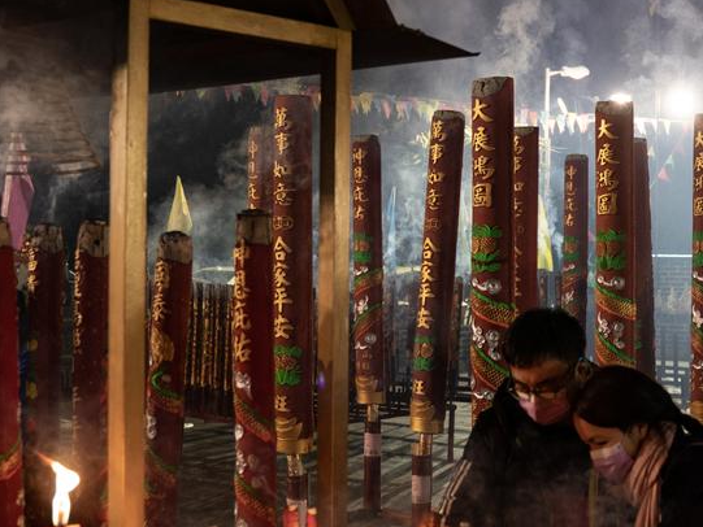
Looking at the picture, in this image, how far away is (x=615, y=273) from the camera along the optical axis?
607 cm

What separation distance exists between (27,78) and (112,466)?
1.76 m

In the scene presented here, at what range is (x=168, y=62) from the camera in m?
3.75

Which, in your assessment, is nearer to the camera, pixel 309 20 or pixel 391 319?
pixel 309 20

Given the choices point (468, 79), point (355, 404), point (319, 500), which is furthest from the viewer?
point (468, 79)

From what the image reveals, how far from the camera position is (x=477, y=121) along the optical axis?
239 inches

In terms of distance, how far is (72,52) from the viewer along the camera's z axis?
3.87 meters

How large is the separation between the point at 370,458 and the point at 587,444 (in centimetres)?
520

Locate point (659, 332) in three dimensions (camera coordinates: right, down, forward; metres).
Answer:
(5.75, 1.31, 18.94)

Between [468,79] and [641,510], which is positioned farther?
[468,79]

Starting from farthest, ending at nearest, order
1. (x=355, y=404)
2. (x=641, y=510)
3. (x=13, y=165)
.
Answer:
(x=355, y=404) → (x=13, y=165) → (x=641, y=510)

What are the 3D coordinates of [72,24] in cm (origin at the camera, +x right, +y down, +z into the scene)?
(-84, -74, 338)

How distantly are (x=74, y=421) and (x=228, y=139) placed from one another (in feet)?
59.9

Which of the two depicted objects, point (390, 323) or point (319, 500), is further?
point (390, 323)

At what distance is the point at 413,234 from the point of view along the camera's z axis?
86.2ft

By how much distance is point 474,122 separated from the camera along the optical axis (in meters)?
6.07

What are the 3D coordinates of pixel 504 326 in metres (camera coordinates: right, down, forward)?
(0.86, 0.35, 5.79)

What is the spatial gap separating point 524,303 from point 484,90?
129 cm

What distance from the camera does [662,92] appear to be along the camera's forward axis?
1283 inches

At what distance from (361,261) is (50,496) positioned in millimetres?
3843

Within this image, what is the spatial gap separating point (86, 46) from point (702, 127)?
423cm

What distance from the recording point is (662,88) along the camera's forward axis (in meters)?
32.4

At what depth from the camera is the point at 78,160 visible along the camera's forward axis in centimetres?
394
